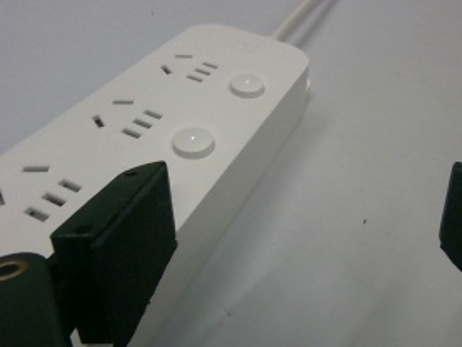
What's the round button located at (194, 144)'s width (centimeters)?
It measures about 1.5 centimeters.

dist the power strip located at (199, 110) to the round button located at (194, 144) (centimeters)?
Looks like 2.2 centimeters.

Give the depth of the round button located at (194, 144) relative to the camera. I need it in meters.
The round button located at (194, 144) sits about 0.127 meters away.

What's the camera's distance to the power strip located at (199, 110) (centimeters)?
Looks like 14.3 centimeters.

